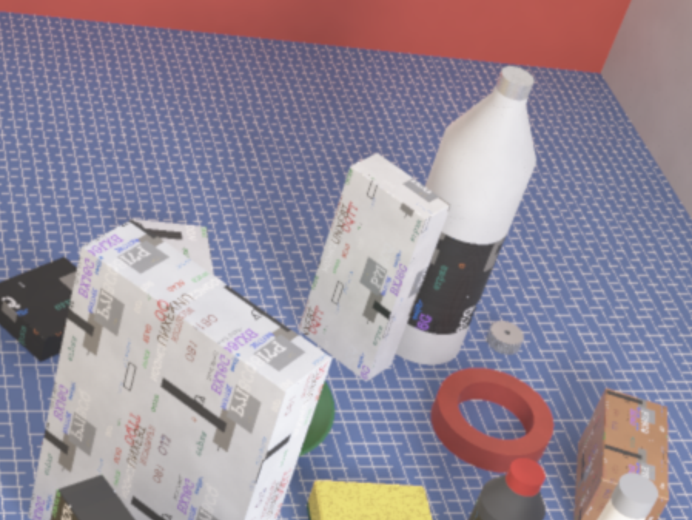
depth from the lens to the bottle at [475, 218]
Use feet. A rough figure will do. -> 5 feet
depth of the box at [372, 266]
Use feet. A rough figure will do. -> 5 feet
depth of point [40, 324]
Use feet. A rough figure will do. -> 5 feet
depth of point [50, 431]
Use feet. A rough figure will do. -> 4 feet
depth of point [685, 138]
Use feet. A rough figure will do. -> 6 feet
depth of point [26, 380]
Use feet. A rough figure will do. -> 4 feet
